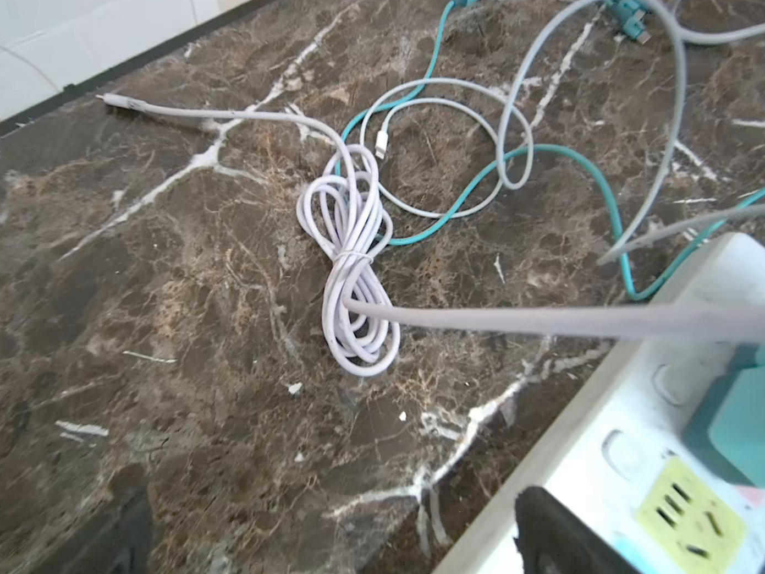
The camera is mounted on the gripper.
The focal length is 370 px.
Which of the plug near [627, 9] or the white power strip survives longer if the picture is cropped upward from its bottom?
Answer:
the plug
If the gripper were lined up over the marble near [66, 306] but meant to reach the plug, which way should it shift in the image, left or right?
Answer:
right
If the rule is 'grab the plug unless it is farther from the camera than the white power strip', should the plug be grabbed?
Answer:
no
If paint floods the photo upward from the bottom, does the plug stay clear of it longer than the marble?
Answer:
yes
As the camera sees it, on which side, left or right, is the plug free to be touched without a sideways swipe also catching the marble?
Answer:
right
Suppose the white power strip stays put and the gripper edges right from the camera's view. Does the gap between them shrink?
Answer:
yes
